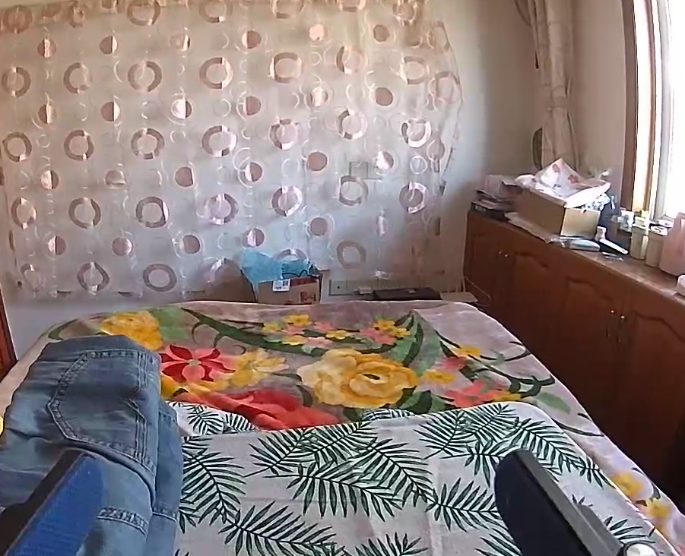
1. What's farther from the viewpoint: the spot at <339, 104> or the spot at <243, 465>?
The spot at <339, 104>.
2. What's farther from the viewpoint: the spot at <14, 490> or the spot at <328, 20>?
The spot at <328, 20>.
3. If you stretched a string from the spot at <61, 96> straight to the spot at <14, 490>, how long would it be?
1.95 m.
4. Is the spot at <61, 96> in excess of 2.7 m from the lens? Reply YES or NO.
NO.
